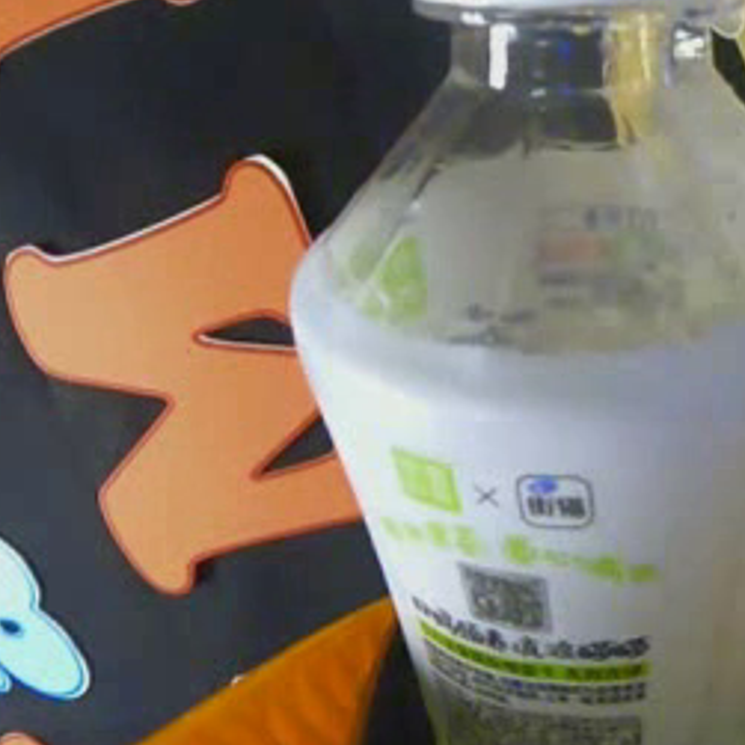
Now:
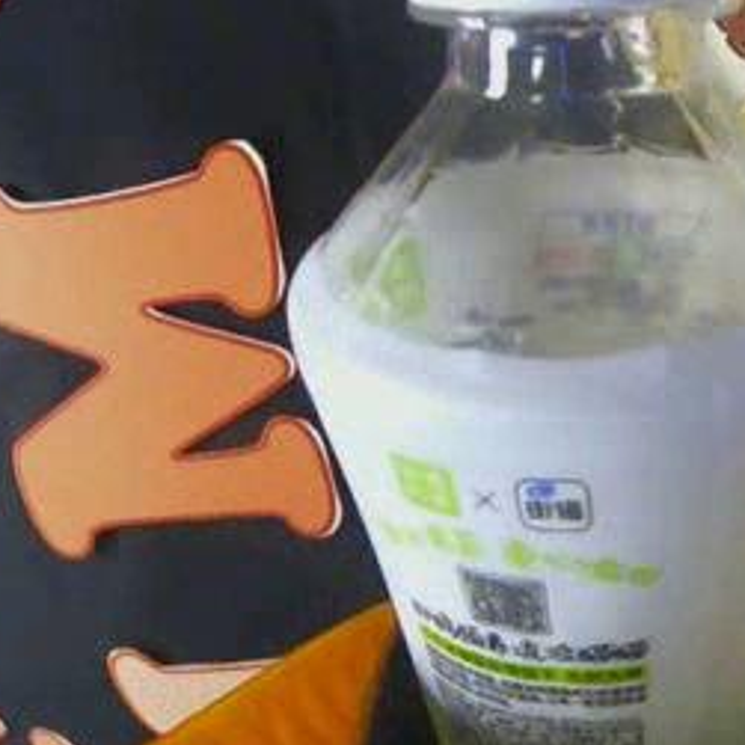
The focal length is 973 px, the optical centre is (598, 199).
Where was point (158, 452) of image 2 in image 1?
[238, 476]
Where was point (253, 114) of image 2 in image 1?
[266, 128]
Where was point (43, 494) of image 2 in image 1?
[136, 536]
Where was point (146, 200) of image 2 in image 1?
[178, 231]
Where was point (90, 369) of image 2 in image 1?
[157, 406]
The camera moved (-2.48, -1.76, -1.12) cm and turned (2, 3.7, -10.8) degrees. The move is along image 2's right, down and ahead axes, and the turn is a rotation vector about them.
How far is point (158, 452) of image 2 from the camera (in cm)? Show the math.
Match in image 1: (238, 476)
Lens distortion: too large to triangulate
Depth ≈ 73.8 cm
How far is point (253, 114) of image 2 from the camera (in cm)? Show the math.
Match in image 1: (266, 128)
Lens distortion: too large to triangulate
Depth ≈ 76.8 cm
